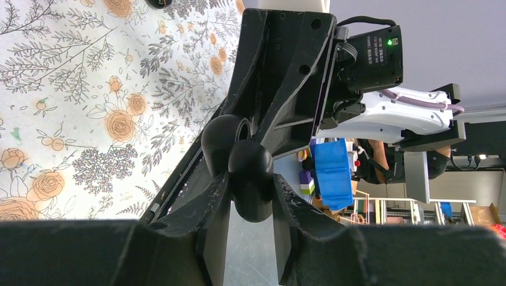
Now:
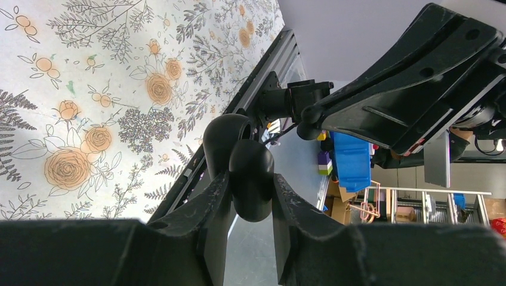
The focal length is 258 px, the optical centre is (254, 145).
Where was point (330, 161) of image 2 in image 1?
[312, 179]
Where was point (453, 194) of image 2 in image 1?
[439, 203]
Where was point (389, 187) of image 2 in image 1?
[378, 198]
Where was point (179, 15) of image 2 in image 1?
[144, 50]
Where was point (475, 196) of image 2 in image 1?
[461, 204]
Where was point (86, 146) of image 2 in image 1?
[34, 194]
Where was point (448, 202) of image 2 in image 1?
[435, 211]
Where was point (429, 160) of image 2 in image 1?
[409, 176]
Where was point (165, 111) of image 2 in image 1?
[127, 147]
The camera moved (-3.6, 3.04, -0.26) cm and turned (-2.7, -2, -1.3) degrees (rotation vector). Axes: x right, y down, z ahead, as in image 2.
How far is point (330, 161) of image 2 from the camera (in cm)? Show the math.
Match in image 1: (312, 179)
Lens distortion: small
Without the rotation = (312, 179) rotated by (2.7, 2, 1.3) degrees = (321, 168)
Disparity in x = 321 − 330 = -9 px, too small to triangulate
Estimated depth ≈ 94.6 cm
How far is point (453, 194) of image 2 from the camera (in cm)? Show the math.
Match in image 1: (439, 203)
Lens distortion: small
Without the rotation = (439, 203) rotated by (2.7, 2, 1.3) degrees = (450, 196)
Disparity in x = 450 − 453 = -3 px, too small to triangulate
Estimated depth ≈ 366.3 cm
